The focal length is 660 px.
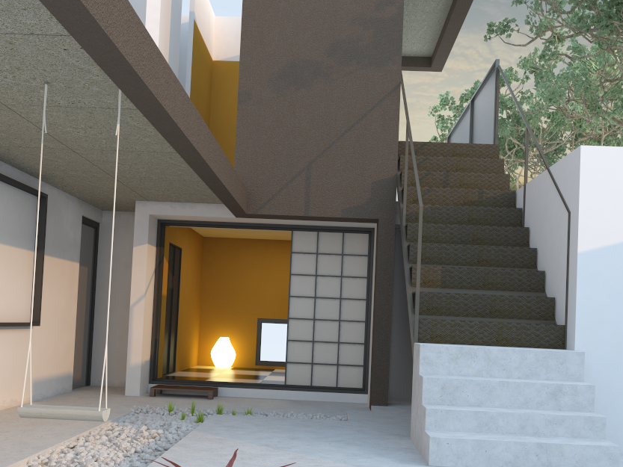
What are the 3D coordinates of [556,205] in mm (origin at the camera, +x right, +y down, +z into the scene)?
(1983, -220, 5384)

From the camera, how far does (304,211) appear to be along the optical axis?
711 cm

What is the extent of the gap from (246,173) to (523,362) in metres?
3.73

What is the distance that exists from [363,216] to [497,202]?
1.38 meters

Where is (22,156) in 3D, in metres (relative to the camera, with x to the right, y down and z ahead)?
(-2.41, -0.64, 5.59)

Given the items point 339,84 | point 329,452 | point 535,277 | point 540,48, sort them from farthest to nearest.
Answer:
point 540,48
point 339,84
point 535,277
point 329,452

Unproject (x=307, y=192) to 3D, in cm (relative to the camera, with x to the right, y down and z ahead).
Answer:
(-4, -43, 714)

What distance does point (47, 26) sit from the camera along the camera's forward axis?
3.05 m

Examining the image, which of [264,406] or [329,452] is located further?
[264,406]

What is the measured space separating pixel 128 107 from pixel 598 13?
19.6 feet

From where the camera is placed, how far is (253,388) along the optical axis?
7.54 m

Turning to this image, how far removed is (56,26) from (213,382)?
5.31 m

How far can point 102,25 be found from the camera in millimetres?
2702

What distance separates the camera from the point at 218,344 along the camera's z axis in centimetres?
1008

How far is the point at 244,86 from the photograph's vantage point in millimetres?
7313

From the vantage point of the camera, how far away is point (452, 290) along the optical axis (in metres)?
5.50

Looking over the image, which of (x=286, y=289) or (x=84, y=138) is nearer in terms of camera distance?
(x=84, y=138)

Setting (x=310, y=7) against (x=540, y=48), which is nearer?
(x=310, y=7)

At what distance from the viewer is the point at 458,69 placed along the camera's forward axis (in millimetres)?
19714

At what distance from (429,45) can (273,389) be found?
19.7ft

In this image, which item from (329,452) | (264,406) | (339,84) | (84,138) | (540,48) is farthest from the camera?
(540,48)

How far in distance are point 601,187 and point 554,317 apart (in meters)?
1.08

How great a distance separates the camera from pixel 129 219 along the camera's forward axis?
27.3 ft
